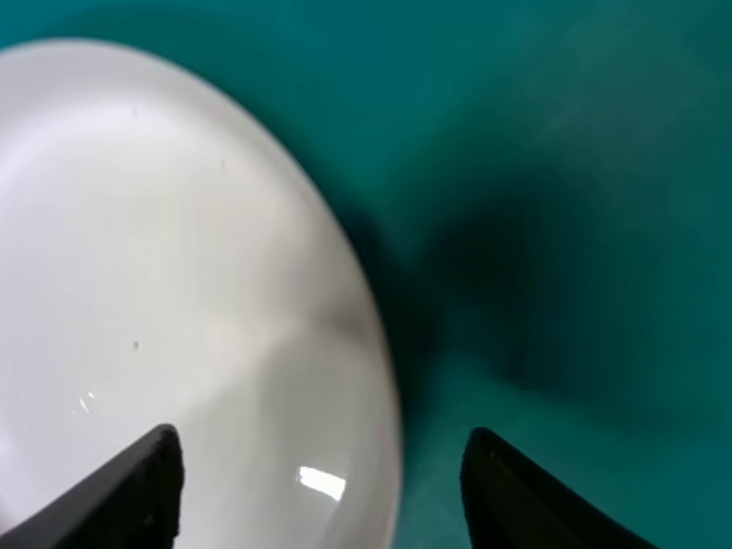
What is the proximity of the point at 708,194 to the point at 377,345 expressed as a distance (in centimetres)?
7.5

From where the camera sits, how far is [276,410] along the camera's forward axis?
13.1 cm

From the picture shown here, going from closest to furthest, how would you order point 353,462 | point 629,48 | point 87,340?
1. point 629,48
2. point 353,462
3. point 87,340

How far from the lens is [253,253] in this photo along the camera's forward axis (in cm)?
12.7

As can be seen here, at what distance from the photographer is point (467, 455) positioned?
9.6 centimetres

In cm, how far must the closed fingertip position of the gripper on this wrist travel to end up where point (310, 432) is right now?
3.5

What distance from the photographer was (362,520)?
4.93 inches

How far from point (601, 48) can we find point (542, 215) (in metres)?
0.04

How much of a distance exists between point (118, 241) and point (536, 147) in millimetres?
114

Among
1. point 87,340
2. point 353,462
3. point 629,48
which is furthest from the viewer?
point 87,340

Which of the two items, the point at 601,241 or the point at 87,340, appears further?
the point at 87,340

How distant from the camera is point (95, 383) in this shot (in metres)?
0.15

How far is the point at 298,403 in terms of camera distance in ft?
0.42

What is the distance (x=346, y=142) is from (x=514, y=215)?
43mm

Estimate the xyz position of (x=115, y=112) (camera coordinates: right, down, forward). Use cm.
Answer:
(-6.7, -4.4, 12.7)

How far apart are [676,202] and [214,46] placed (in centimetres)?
11.5

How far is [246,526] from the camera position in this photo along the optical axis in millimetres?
135

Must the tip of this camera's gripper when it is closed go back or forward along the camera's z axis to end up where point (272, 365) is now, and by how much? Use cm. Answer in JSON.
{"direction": "forward", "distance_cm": 3.5}

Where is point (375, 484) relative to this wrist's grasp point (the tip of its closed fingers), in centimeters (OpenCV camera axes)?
(1.1, 1.8, 2.9)

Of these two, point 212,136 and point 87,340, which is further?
point 87,340

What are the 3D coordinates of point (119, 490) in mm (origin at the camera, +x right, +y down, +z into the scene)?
(-34, 30, 66)

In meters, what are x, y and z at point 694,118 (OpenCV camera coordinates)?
(0.065, -0.031, 0.104)

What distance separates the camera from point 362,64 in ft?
0.39

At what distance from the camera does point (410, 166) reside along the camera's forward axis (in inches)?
4.70

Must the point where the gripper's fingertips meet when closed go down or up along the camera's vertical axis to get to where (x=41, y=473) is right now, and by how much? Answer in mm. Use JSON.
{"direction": "down", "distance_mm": 34}

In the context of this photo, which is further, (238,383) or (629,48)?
(238,383)

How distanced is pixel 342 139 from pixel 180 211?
0.158ft
